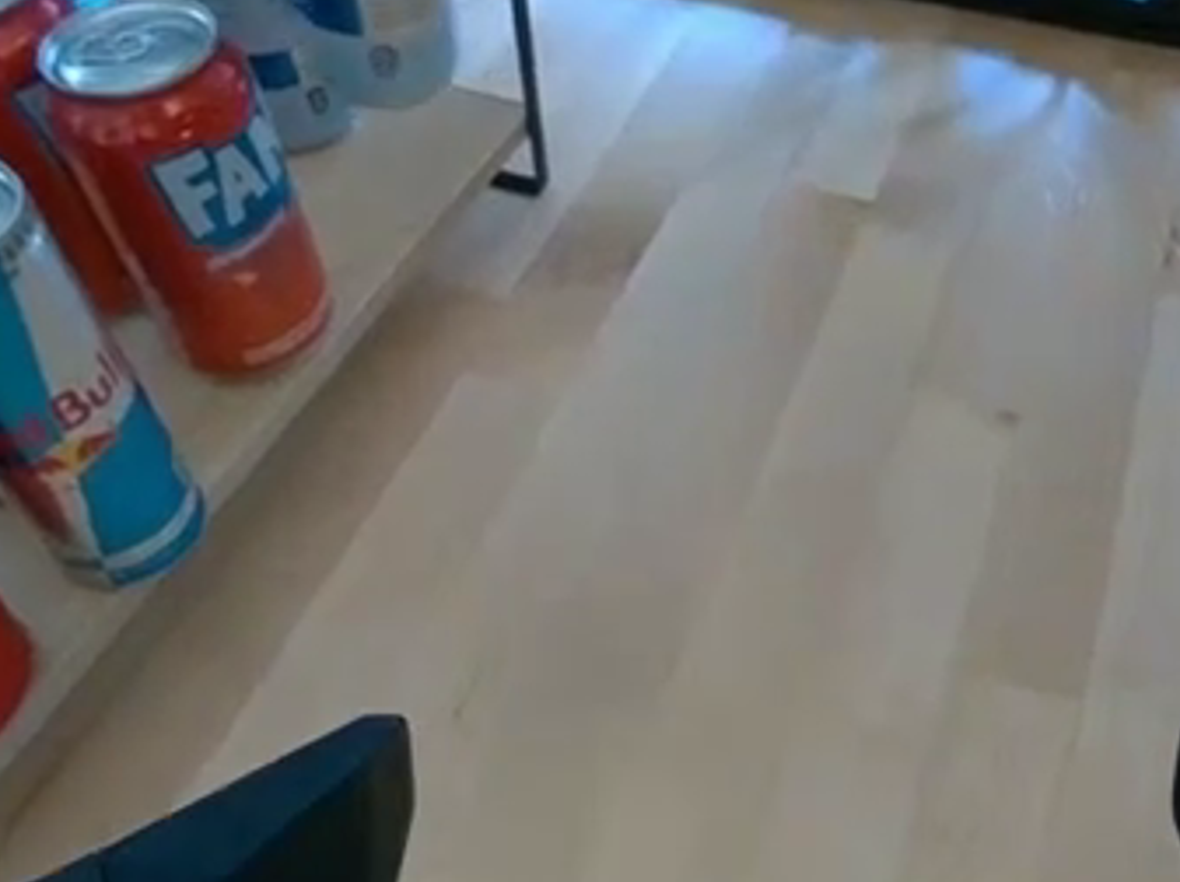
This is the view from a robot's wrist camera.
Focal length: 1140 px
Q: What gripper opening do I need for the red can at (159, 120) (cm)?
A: 6.0 cm
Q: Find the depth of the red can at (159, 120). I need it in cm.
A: 34.3 cm
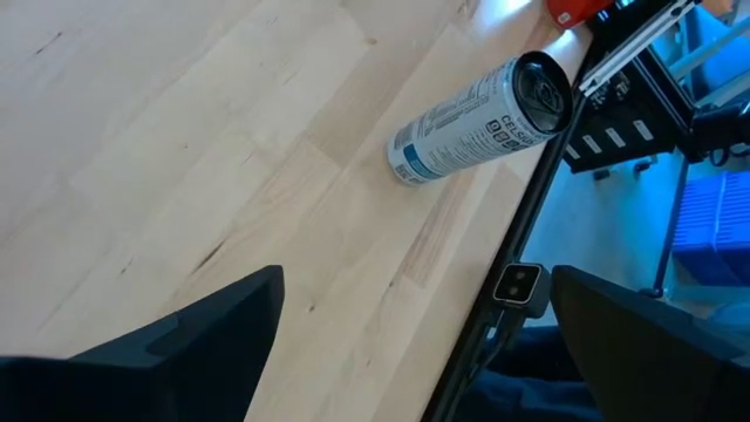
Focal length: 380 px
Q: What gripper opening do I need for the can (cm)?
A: 5.2 cm
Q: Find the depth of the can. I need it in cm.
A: 23.0 cm
